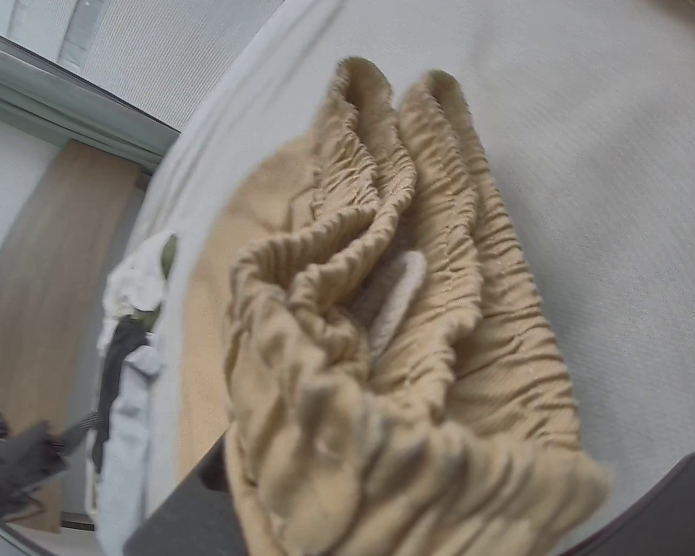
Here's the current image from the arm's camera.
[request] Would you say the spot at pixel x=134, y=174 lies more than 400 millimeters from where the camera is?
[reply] yep
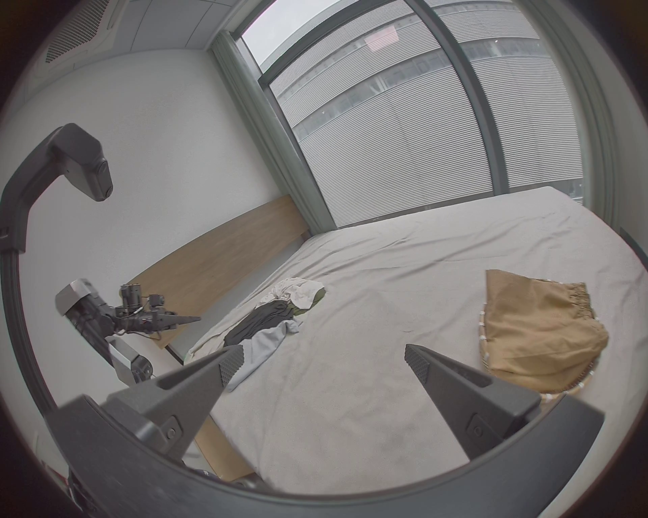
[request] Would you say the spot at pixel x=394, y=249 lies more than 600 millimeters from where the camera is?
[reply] yep
